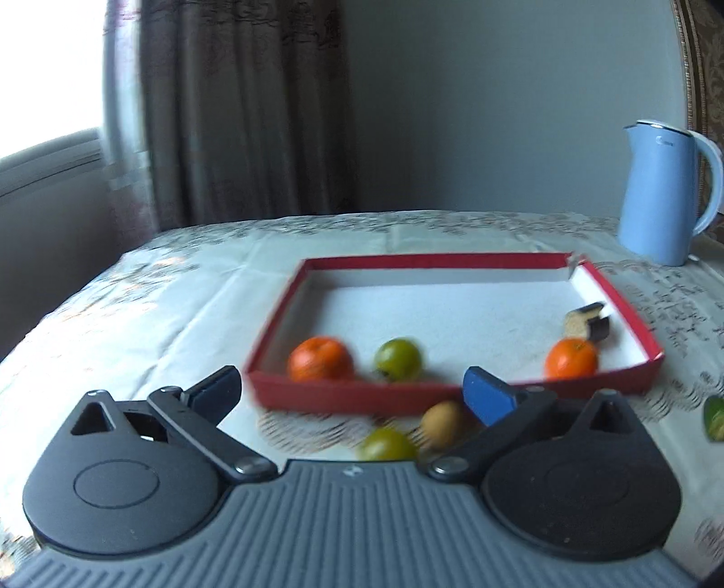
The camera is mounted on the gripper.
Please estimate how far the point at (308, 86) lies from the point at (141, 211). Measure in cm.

73.6 centimeters

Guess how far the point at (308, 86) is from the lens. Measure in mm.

1036 millimeters

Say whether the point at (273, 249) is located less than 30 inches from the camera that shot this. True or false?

true

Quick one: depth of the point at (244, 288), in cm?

38.5 centimeters

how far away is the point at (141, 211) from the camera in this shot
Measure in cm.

65.0 centimeters

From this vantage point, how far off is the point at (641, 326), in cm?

20.6 centimeters

